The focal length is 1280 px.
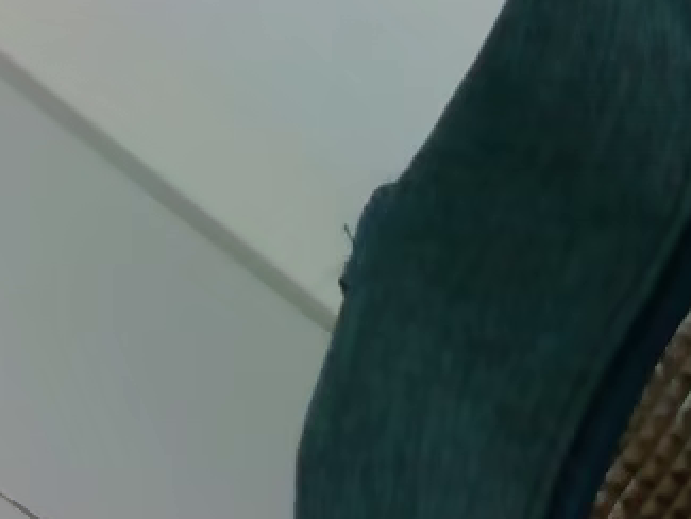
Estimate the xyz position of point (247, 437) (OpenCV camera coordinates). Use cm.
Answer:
(-10.5, 19.1, 137.4)

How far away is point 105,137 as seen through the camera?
134.1 centimetres

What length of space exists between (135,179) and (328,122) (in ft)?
1.674

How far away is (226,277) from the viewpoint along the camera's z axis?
1.381m

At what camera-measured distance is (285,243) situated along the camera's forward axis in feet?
3.996

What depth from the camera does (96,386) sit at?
136.3 cm

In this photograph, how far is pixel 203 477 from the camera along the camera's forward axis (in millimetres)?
1368

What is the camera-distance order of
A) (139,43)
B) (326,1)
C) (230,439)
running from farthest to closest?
(230,439), (139,43), (326,1)

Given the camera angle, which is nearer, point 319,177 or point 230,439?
point 319,177

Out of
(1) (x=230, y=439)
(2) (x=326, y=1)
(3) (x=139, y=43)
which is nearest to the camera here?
(2) (x=326, y=1)

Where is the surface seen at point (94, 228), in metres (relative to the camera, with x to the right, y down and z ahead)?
(-0.268, -0.033, 1.372)

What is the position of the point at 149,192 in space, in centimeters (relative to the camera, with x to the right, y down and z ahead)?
(-21.0, -7.2, 138.0)

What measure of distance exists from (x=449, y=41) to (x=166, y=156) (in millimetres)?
529

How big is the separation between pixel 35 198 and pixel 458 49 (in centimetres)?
74.9

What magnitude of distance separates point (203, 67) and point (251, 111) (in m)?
0.050

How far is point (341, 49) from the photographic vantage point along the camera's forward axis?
2.677ft

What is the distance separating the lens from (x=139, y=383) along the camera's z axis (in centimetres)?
136.7

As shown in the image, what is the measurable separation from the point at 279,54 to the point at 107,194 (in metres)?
0.549

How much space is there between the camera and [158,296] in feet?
4.506

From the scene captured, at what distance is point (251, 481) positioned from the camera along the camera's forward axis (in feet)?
4.500

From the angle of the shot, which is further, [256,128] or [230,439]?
[230,439]

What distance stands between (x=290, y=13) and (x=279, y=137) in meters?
0.188
